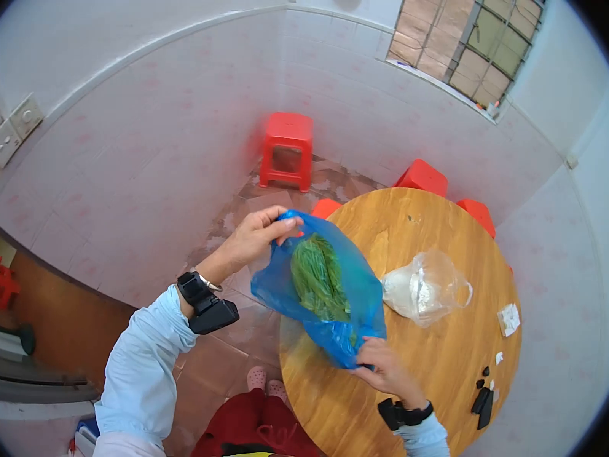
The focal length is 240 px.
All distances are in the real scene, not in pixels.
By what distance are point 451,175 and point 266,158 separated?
1364mm

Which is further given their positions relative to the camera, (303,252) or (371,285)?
(303,252)

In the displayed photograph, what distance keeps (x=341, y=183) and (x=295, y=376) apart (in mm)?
1508

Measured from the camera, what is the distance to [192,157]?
3.267ft

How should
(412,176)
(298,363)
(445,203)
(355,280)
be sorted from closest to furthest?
(355,280), (298,363), (445,203), (412,176)

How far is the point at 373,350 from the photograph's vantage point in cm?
33.5

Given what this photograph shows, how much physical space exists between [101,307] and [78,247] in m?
0.342

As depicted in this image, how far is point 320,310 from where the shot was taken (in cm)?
56.7

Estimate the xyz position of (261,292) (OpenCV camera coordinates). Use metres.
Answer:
(-0.085, 0.128, 0.454)

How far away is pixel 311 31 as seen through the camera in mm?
1041

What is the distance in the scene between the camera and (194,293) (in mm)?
272

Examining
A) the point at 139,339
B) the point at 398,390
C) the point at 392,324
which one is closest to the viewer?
the point at 139,339

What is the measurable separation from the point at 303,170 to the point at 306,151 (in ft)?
0.555

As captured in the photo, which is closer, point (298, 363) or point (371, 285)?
point (371, 285)

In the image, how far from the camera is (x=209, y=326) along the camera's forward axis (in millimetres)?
281

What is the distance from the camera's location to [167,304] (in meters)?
0.257

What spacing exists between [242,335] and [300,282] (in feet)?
2.481

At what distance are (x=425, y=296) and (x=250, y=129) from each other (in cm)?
136.4

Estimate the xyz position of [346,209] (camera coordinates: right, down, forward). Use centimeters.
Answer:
(15.4, -6.7, 84.8)

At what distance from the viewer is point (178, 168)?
3.049ft

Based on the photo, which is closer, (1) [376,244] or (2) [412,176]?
(1) [376,244]

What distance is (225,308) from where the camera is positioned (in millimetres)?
282

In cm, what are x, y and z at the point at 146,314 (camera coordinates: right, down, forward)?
(-20.7, 11.5, 24.3)
